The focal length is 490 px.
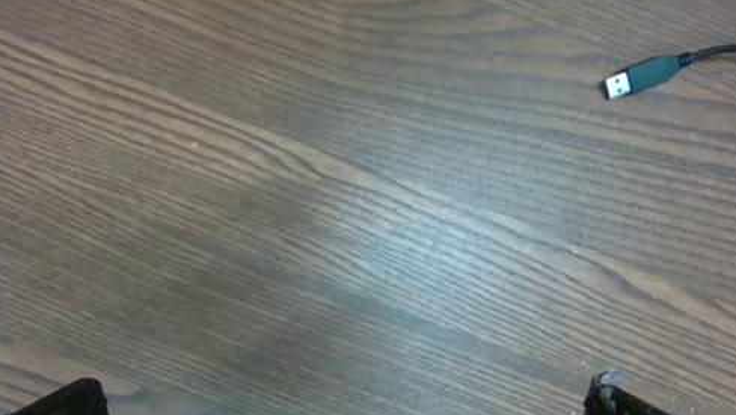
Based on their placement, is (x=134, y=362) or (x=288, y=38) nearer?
(x=134, y=362)

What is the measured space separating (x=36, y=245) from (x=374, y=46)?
226mm

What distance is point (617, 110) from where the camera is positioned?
0.307m

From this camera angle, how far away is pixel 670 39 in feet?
1.034

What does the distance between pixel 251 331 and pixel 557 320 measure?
178 millimetres

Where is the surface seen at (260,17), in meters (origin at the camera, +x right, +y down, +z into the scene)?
(-0.064, -0.112, 0.293)

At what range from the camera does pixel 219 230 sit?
277 millimetres

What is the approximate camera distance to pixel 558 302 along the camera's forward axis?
11.40 inches

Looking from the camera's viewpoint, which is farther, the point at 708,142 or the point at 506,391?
the point at 708,142

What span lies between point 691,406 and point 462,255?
164mm

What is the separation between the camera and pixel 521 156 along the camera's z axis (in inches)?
11.72

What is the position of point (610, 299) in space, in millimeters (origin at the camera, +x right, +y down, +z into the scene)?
(144, 55, 293)

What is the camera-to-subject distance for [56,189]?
0.891 ft

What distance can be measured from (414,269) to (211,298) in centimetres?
11.7

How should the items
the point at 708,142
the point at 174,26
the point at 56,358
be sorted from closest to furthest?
the point at 56,358, the point at 174,26, the point at 708,142

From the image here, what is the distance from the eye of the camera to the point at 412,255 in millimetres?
285

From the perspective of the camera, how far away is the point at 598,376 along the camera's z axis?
0.940 ft

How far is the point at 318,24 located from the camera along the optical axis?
0.972 feet

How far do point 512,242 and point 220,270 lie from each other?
170 millimetres

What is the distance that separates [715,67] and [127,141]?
36.0cm

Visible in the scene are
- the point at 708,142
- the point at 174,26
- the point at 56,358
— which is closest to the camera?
the point at 56,358

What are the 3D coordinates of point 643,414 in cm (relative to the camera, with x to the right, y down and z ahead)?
(4.4, 3.3, 7.7)

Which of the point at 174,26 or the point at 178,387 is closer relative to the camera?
the point at 178,387
